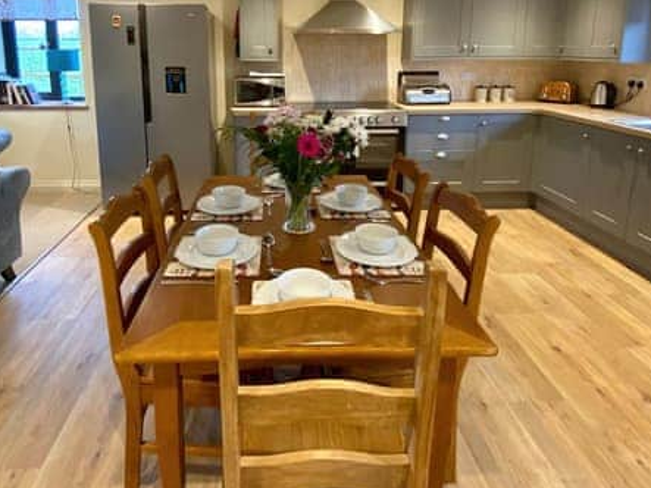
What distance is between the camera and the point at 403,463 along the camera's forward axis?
123 cm

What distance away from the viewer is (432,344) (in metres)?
1.15

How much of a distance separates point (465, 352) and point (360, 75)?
15.7 ft

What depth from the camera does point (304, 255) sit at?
199 centimetres

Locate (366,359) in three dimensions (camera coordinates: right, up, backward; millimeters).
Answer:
(95, -267, -1515)

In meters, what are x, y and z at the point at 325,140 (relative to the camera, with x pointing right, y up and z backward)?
(0.00, 0.33, -2.06)

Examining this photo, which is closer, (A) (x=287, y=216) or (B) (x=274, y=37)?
(A) (x=287, y=216)

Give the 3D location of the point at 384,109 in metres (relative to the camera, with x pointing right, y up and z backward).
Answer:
(0.49, 1.13, -5.47)

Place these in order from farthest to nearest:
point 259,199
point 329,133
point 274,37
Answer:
point 274,37, point 259,199, point 329,133

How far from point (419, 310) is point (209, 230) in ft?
3.57

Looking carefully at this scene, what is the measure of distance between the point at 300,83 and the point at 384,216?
3719 millimetres

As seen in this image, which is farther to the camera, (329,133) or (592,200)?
(592,200)

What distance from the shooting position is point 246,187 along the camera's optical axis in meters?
2.93

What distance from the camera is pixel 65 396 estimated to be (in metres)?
2.63

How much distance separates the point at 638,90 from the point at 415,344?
464cm

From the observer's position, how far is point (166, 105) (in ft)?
17.4

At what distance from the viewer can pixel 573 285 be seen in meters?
3.90

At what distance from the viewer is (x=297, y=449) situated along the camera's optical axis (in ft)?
4.61

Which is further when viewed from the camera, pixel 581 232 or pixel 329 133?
pixel 581 232

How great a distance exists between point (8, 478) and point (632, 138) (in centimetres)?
382

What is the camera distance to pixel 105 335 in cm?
315

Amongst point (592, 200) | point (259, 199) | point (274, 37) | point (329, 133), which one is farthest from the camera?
point (274, 37)

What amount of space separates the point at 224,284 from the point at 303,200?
1135mm
